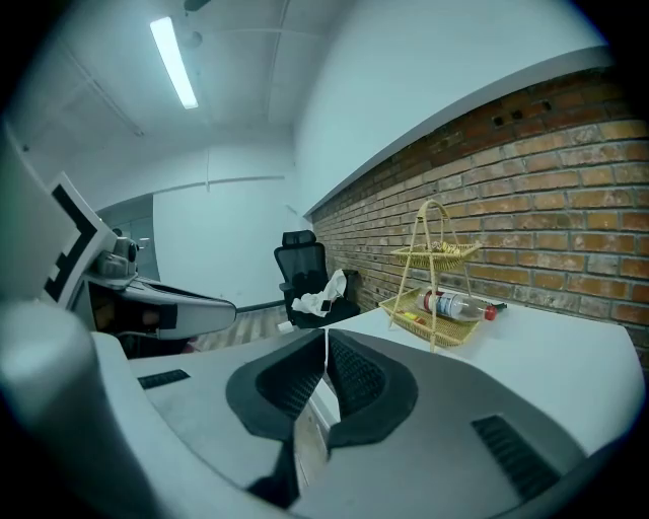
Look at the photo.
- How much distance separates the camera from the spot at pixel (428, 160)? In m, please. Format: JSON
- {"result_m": 0.542}
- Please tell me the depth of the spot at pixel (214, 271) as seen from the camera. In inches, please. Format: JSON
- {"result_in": 77.5}
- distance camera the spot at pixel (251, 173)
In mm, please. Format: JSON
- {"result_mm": 2047}
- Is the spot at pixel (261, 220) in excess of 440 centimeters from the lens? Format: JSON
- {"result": false}
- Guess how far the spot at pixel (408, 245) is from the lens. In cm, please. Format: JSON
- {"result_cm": 75.5}
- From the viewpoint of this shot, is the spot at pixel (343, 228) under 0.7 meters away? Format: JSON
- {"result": false}
